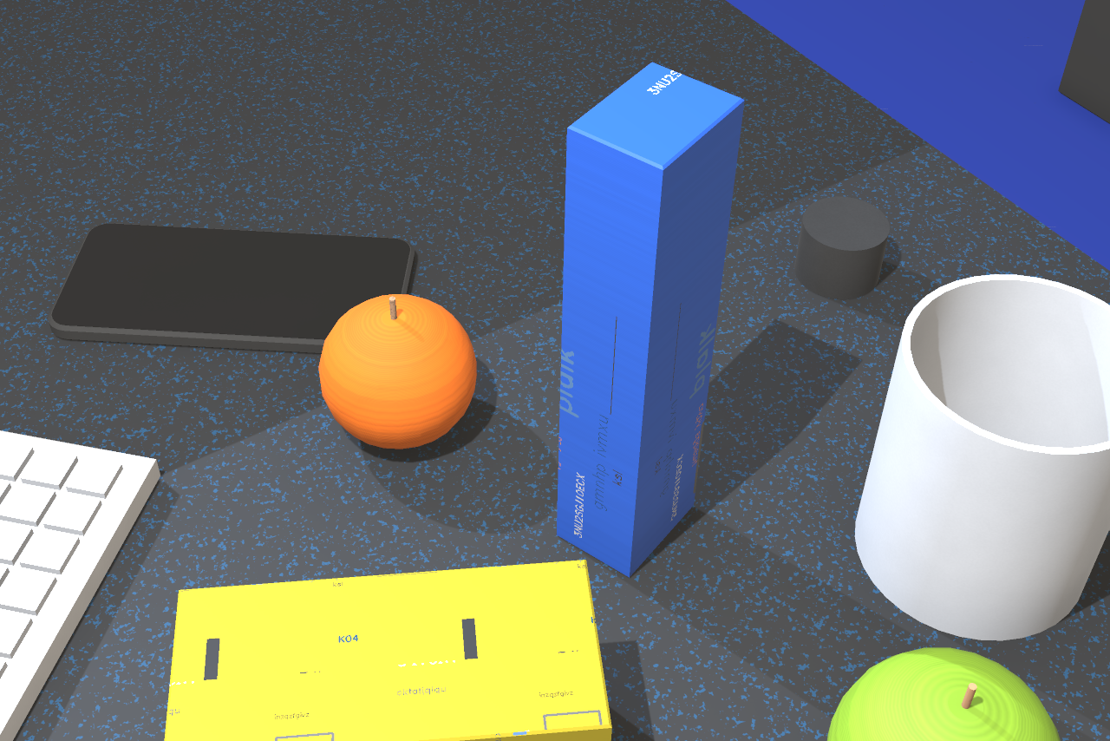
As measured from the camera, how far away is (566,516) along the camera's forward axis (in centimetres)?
56.4

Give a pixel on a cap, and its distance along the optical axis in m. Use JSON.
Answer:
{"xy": [841, 247], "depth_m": 0.661}

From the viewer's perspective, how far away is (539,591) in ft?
1.532

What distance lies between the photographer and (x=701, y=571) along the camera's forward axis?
0.565 metres

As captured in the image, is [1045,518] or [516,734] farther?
[1045,518]

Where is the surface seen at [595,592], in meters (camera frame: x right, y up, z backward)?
(0.015, -0.084, -0.557)

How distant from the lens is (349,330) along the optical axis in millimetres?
579

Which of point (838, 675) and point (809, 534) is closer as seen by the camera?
point (838, 675)

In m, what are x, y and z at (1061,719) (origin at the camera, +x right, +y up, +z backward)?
(0.180, -0.124, -0.520)

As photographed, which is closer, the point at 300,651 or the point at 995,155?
the point at 300,651

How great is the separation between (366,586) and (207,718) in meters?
0.065

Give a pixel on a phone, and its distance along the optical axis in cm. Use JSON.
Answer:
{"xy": [223, 285], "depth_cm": 66.8}

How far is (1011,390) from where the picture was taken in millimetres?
571

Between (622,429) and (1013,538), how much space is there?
0.457 ft

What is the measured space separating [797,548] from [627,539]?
7.3cm

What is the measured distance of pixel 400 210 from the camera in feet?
2.370

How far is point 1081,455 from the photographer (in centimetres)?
47.4

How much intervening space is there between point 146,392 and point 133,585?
10.4 cm

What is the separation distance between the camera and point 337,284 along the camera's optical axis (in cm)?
67.0
